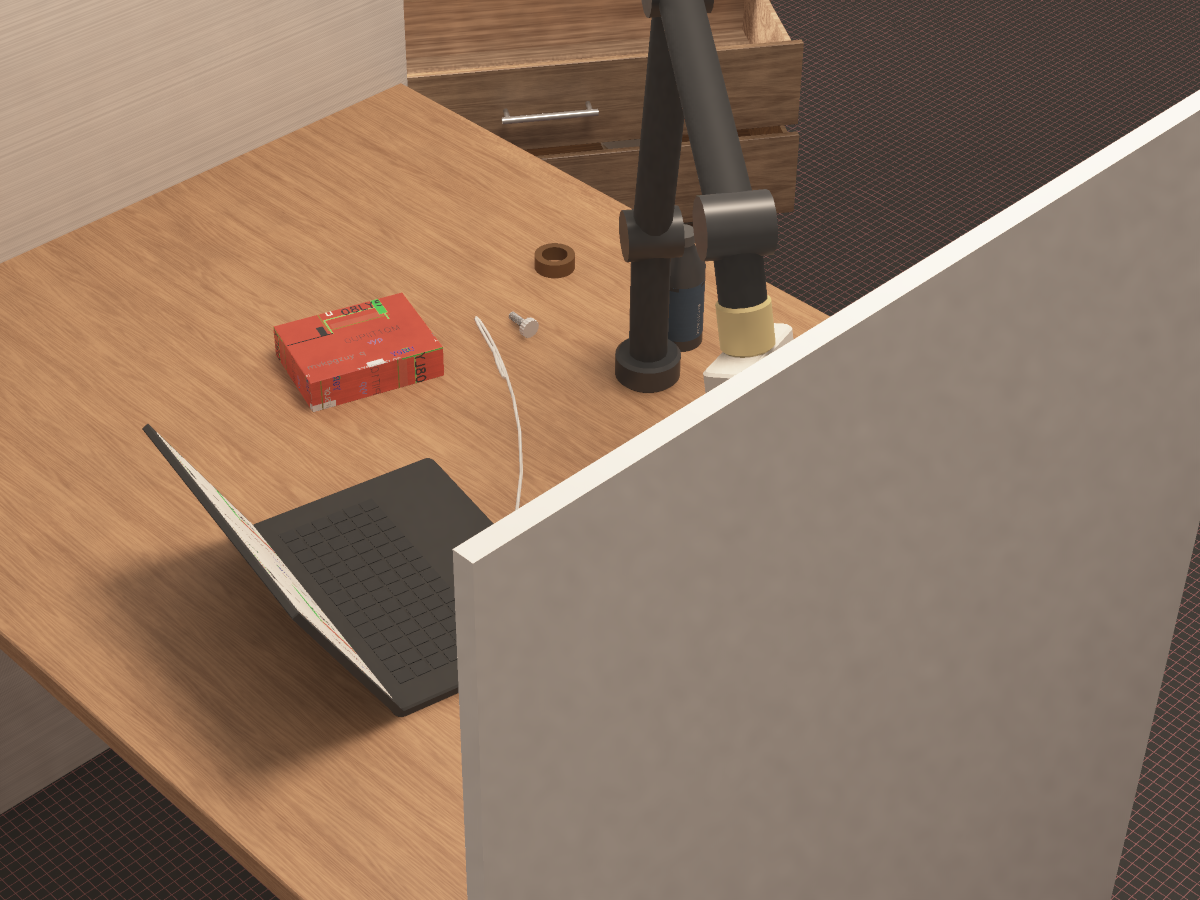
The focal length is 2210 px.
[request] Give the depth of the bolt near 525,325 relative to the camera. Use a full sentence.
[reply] From the viewpoint of this photo, the bolt near 525,325 is 2.61 m away.
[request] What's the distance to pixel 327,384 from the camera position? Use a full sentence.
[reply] The camera sees pixel 327,384 at a depth of 2.50 m.
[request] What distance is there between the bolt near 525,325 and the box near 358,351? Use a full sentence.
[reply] The bolt near 525,325 and the box near 358,351 are 0.21 m apart.
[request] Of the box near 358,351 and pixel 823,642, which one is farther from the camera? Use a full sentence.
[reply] When pixel 823,642 and the box near 358,351 are compared by camera distance, the farther is the box near 358,351.
